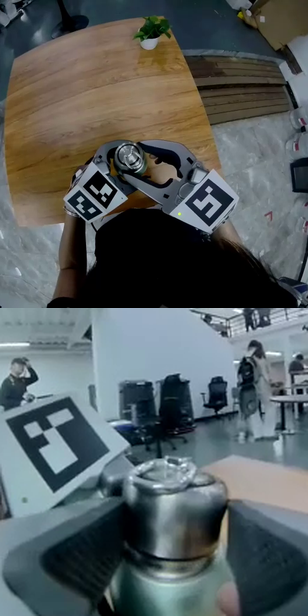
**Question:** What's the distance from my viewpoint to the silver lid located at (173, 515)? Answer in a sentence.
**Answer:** The camera is separated from the silver lid located at (173, 515) by 8.4cm.

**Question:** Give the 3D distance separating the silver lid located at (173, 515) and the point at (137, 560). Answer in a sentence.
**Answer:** The point at (137, 560) lies at a distance from the silver lid located at (173, 515) of about 3.3cm.

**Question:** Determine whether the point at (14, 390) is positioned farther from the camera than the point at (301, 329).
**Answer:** nope

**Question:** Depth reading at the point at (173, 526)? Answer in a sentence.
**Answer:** The camera sees the point at (173, 526) at a depth of 8.5cm.

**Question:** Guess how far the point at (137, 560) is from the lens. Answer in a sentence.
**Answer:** The camera sees the point at (137, 560) at a depth of 9.9cm.

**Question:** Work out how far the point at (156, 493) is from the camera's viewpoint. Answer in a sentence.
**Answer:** Judging by eye, the point at (156, 493) is 8.5cm from the camera.

